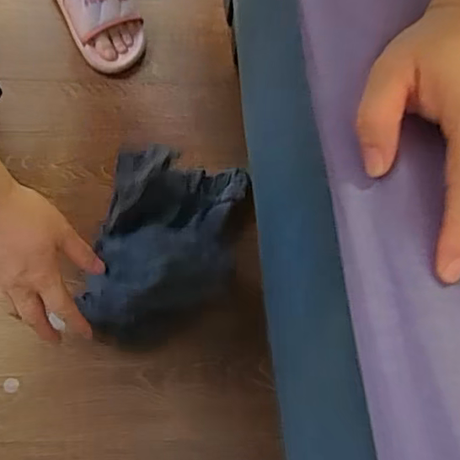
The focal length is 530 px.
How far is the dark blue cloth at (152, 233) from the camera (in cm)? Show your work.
Endpoints: (173, 151), (119, 342)
True span ≈ 24.2 cm
Apparent span = √((173 - 119)² + (342 - 151)²) = 198 px
Depth = focal length · true span / apparent span = 530 · 24.2 / 198 = 64.8 cm
